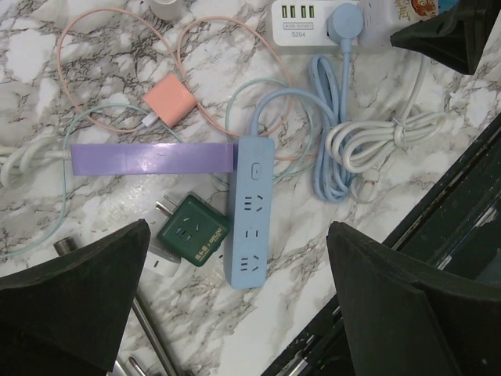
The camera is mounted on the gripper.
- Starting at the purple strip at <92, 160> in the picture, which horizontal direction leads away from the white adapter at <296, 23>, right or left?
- Left
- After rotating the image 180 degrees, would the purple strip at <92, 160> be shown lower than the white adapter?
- No
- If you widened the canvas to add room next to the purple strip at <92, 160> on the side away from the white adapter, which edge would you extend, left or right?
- Left
